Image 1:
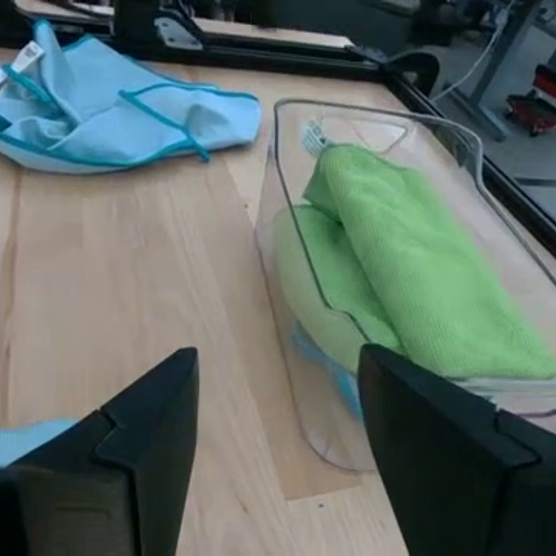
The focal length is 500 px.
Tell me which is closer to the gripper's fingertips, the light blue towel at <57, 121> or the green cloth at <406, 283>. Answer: green cloth
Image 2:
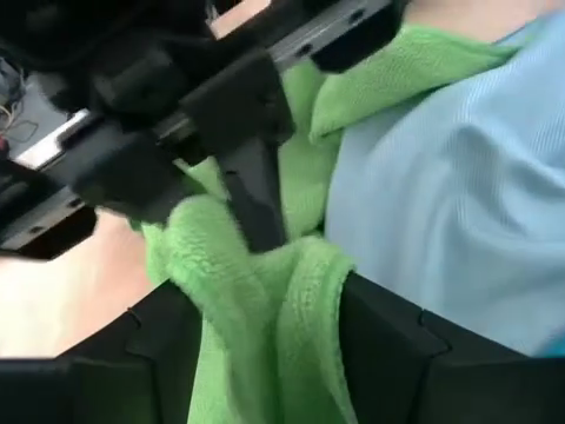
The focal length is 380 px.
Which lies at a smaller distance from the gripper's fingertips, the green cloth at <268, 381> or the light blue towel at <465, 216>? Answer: green cloth
